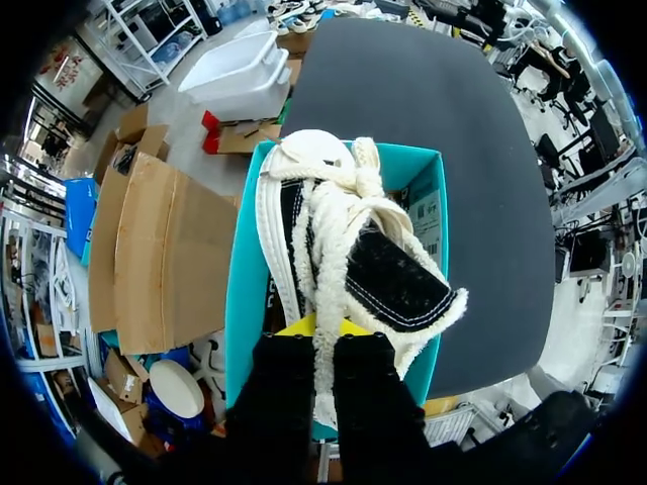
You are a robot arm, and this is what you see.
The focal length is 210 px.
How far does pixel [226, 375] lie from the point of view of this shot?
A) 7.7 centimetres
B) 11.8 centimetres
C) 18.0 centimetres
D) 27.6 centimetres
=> C) 18.0 centimetres
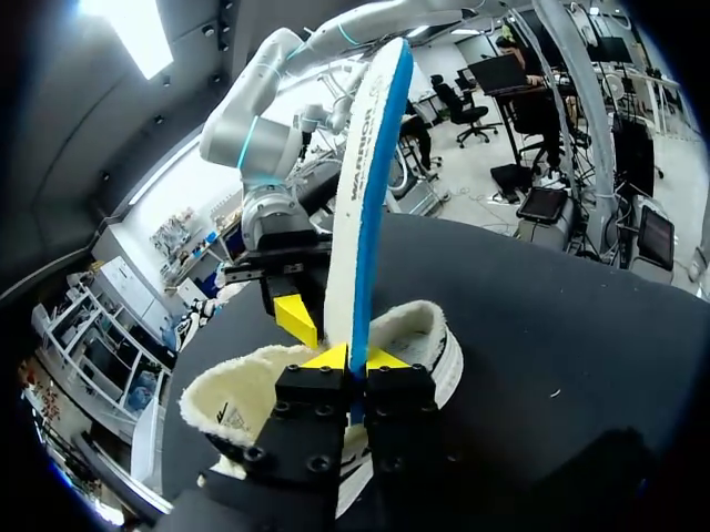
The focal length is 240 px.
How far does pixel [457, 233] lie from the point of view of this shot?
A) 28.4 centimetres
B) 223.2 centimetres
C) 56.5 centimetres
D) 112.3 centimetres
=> A) 28.4 centimetres
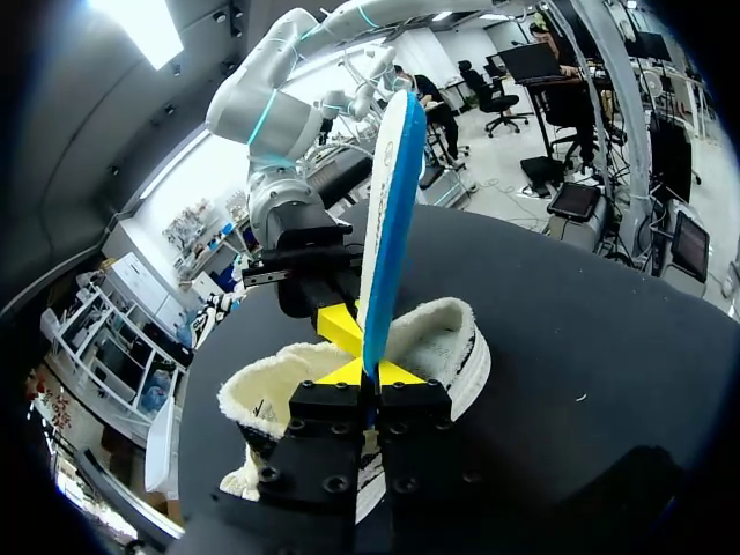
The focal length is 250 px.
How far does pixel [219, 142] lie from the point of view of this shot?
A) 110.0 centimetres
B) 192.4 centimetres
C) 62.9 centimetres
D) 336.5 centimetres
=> D) 336.5 centimetres
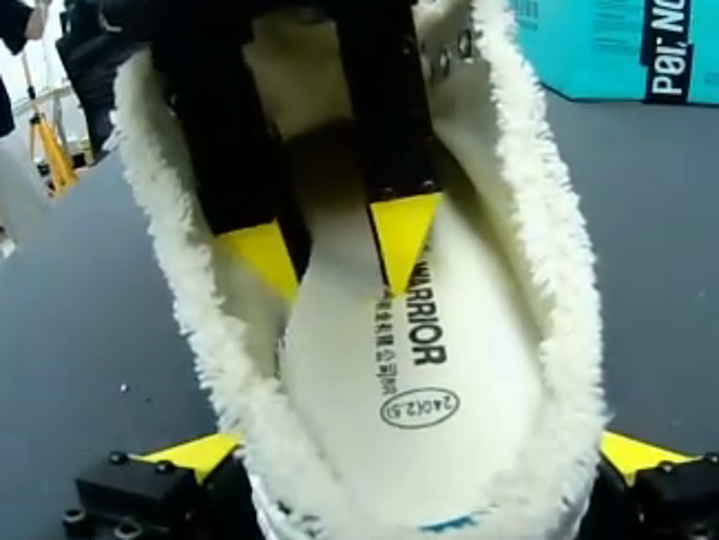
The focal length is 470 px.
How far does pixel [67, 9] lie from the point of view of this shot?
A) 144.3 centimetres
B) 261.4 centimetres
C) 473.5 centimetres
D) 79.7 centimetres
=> A) 144.3 centimetres
